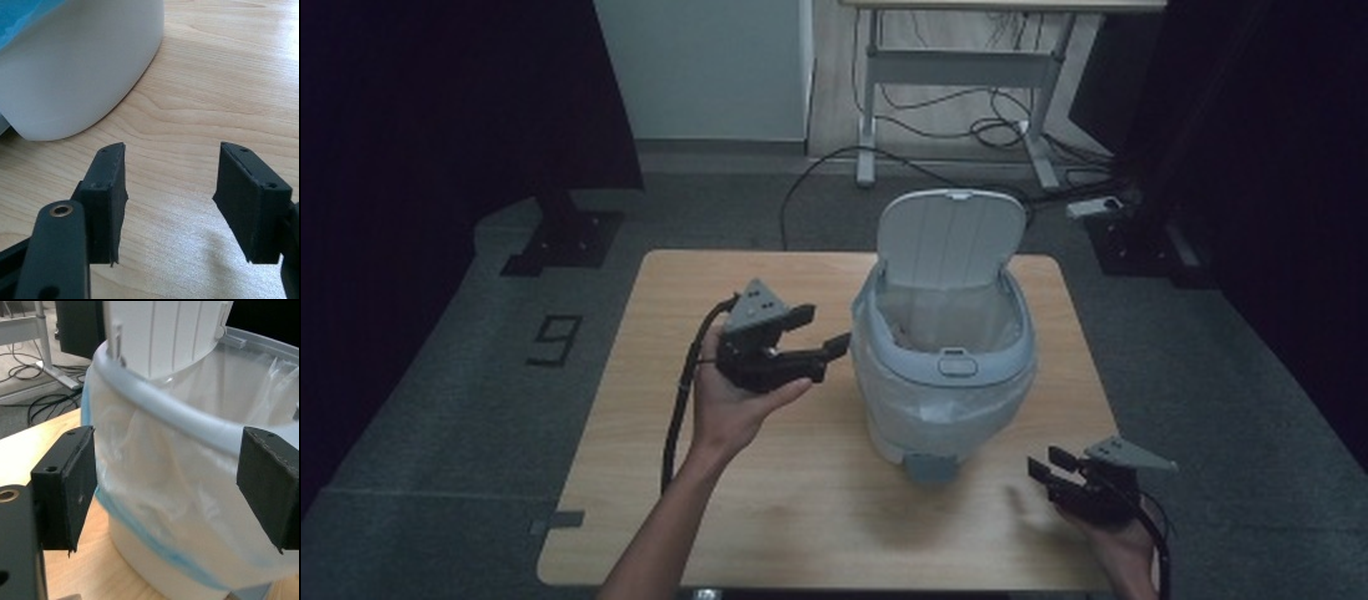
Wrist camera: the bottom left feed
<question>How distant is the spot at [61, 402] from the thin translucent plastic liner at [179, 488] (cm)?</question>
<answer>168.2 cm</answer>
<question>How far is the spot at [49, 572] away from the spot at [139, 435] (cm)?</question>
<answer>24.4 cm</answer>
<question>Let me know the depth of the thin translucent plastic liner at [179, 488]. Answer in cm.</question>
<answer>17.1 cm</answer>
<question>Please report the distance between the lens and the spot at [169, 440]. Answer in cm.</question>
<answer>15.8 cm</answer>
